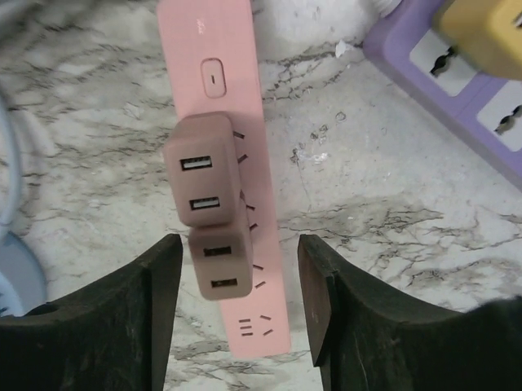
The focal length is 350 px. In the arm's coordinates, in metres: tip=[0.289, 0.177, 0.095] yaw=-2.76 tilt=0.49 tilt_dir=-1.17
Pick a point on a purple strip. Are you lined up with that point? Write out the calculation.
Purple strip: at (494, 88)
Spot straight below the gripper: (242, 230)
Gap right in the image ≈ 0.124 m
Gap up in the image ≈ 0.058 m
Image right, in the arm's axes = (cos(yaw), sin(yaw)) = (cos(-2.76), sin(-2.76)) = (-0.928, -0.372)
Image up, in the arm's axes = (-sin(yaw), cos(yaw)) = (0.372, -0.928)
Move = gap right · image right + gap up · image up = 0.124 · (-0.928, -0.372) + 0.058 · (0.372, -0.928) = (-0.093, -0.100) m
New position = tip + move = (0.289, 0.177) + (-0.093, -0.100) = (0.196, 0.077) m
Length of the move = √((-0.093)² + (-0.100)²) = 0.137 m
Lined up (within 0.02 m)? 0.137 ≥ 0.02, so no
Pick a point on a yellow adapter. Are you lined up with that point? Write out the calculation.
Yellow adapter: at (518, 32)
Spot straight below the gripper: (242, 230)
Gap right in the image ≈ 0.097 m
Gap up in the image ≈ 0.081 m
Image right, in the arm's axes = (cos(yaw), sin(yaw)) = (cos(-2.76), sin(-2.76)) = (-0.928, -0.372)
Image up, in the arm's axes = (-sin(yaw), cos(yaw)) = (0.372, -0.928)
Move = gap right · image right + gap up · image up = 0.097 · (-0.928, -0.372) + 0.081 · (0.372, -0.928) = (-0.060, -0.111) m
New position = tip + move = (0.289, 0.177) + (-0.060, -0.111) = (0.229, 0.066) m
Length of the move = √((-0.060)² + (-0.111)²) = 0.126 m
Lined up (within 0.02 m)? 0.126 ≥ 0.02, so no
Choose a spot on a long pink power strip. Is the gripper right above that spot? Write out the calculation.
Long pink power strip: at (213, 50)
Spot straight below the gripper: (242, 230)
Gap right in the image ≈ -0.014 m
Gap up in the image ≈ 0.076 m
Image right, in the arm's axes = (cos(yaw), sin(yaw)) = (cos(-2.76), sin(-2.76)) = (-0.928, -0.372)
Image up, in the arm's axes = (-sin(yaw), cos(yaw)) = (0.372, -0.928)
Move = gap right · image right + gap up · image up = -0.014 · (-0.928, -0.372) + 0.076 · (0.372, -0.928) = (0.041, -0.065) m
New position = tip + move = (0.289, 0.177) + (0.041, -0.065) = (0.330, 0.112) m
Length of the move = √(0.041² + (-0.065)²) = 0.077 m
Lined up (within 0.02 m)? 0.077 ≥ 0.02, so no
